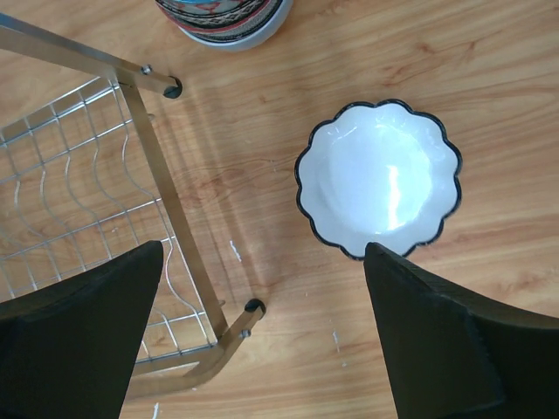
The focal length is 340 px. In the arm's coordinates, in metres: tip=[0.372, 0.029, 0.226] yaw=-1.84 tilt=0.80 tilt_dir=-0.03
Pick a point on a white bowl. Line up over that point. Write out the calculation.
White bowl: at (377, 168)
Going straight down, the gripper lands at: (312, 211)
Error right in the image ≈ 0.059 m
Error up in the image ≈ 0.041 m
Image right, in the arm's axes = (cos(yaw), sin(yaw)) = (cos(-1.84), sin(-1.84)) = (-0.266, -0.964)
Image up, in the arm's axes = (-sin(yaw), cos(yaw)) = (0.964, -0.266)
Move = error right × image right + error up × image up = 0.059 × (-0.266, -0.964) + 0.041 × (0.964, -0.266) = (0.024, -0.068) m
Target = tip + move = (0.372, 0.029) + (0.024, -0.068) = (0.396, -0.039) m
Distance to move = √(0.024² + (-0.068)²) = 0.072 m
Lined up already (within 0.02 m)? 0.072 ≥ 0.02, so no
